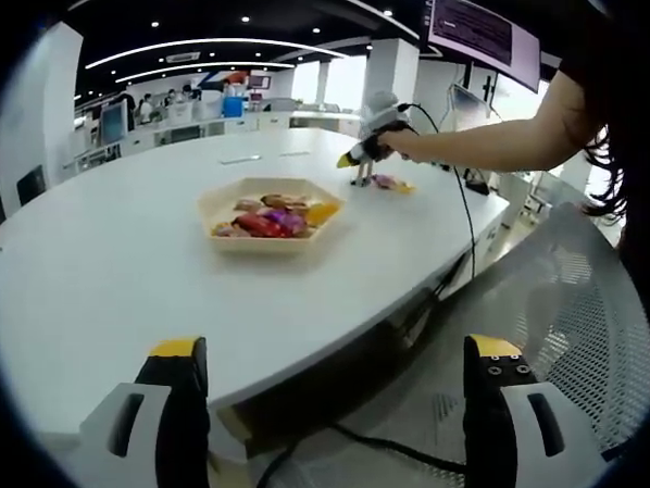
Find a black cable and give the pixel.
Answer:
(471, 226)

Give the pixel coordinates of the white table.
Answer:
[109,271]

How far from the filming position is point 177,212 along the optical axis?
0.337 metres

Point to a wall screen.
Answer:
(483, 26)

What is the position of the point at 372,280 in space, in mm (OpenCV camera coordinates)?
(52, 41, 249)

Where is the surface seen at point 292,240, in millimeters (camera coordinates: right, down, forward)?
(-35, -4, 250)

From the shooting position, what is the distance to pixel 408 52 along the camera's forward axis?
311.5cm

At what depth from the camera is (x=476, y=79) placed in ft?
9.766

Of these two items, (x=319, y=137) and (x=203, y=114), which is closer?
(x=319, y=137)

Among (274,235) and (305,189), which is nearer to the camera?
(274,235)

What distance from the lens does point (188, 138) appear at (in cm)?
265.8

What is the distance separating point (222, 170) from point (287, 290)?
449mm

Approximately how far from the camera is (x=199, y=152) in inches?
27.38

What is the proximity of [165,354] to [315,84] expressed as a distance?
7356mm

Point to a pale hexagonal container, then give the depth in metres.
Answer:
(271, 216), 0.301 metres

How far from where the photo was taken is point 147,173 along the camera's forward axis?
0.516 meters

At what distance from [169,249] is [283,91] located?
7.713 metres

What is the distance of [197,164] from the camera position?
1.864ft

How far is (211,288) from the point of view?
0.215 meters

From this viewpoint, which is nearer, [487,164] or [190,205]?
[487,164]

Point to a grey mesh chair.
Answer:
(564, 303)

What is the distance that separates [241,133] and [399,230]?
3.526 ft
